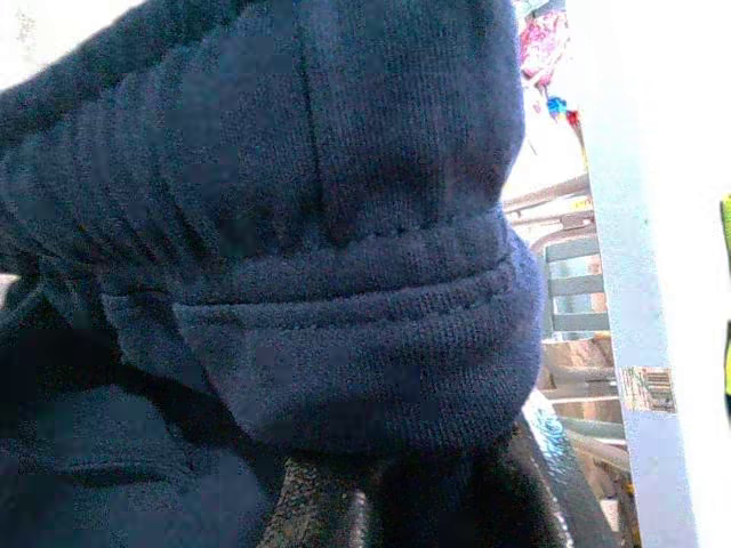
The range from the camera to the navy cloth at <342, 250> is 2.3 in.
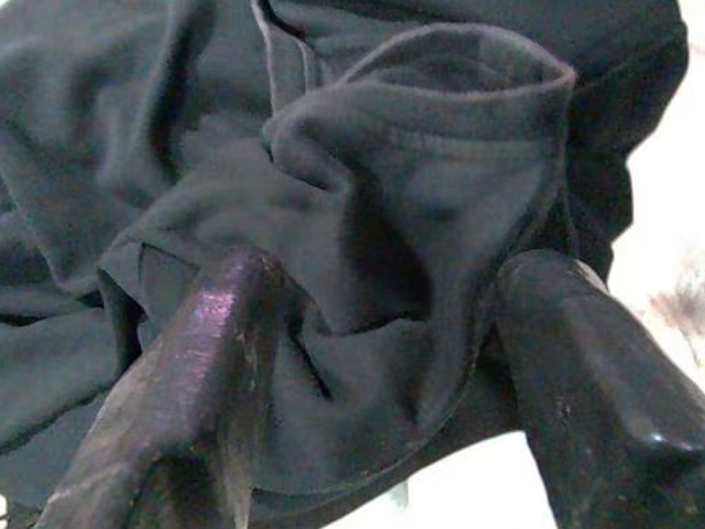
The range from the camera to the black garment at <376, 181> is 4.7 in.
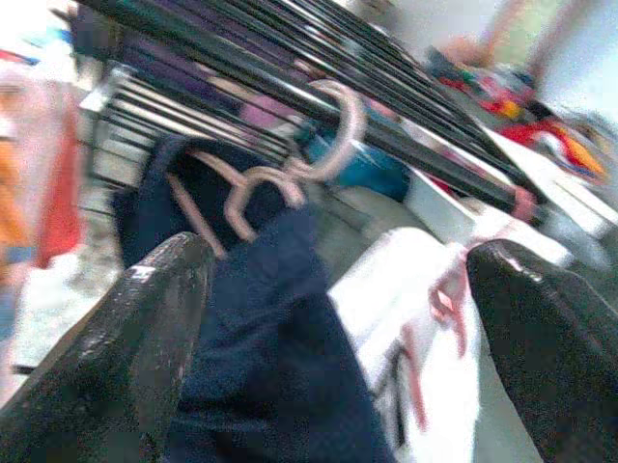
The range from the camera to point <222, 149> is 11.2 in.
